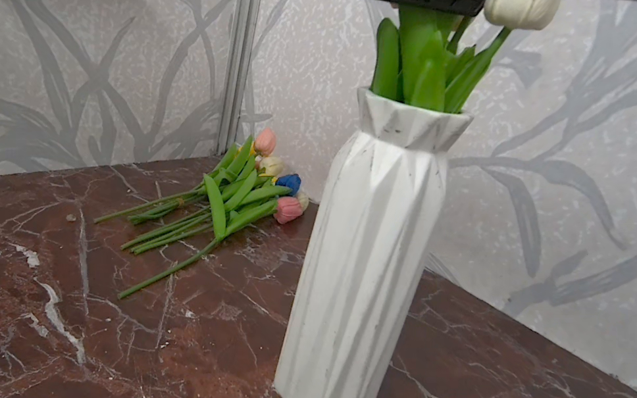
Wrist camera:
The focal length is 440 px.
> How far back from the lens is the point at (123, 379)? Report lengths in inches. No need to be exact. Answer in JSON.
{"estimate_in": 13}
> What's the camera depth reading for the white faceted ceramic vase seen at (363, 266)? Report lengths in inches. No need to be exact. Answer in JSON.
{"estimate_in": 12}
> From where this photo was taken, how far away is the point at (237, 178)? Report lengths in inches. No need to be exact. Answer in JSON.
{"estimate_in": 27}
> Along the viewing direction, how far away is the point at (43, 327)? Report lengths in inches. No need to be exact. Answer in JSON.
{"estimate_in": 14}
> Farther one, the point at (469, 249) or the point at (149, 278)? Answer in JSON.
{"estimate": "point at (469, 249)"}
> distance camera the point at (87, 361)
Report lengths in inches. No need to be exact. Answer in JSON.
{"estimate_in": 13}
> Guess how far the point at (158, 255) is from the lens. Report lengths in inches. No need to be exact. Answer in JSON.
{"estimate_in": 20}
